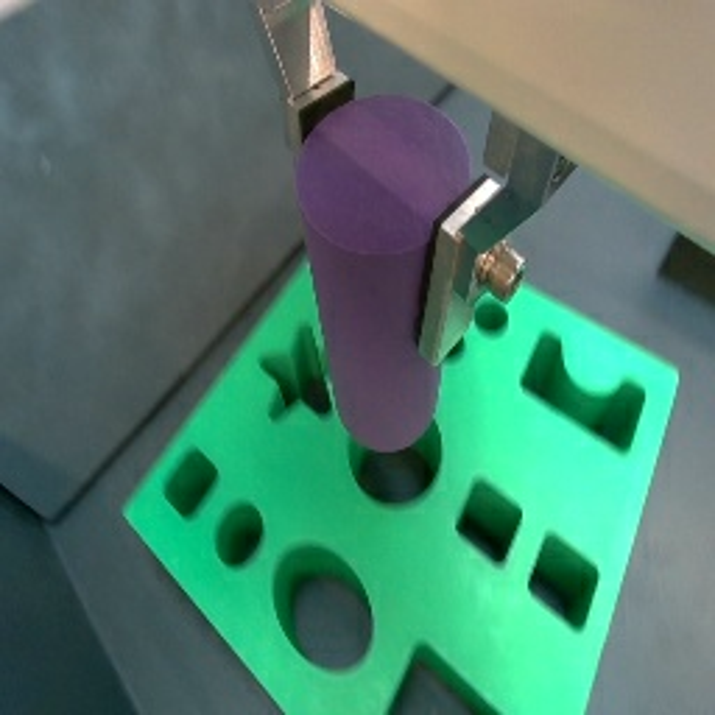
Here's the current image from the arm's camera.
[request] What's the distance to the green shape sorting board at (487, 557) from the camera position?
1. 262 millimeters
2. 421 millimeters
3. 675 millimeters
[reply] 1
